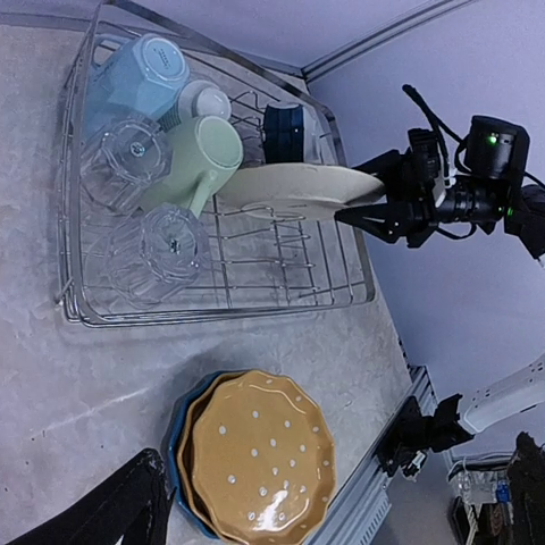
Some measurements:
On which side of the pale green mug, left or right as the camera sees it, should a brace go so it doesn't tip when the gripper pushes it sideways? Answer: left
When listing objects in order starting from the image's left edge, does the pale green mug come before or after the gripper? Answer: before
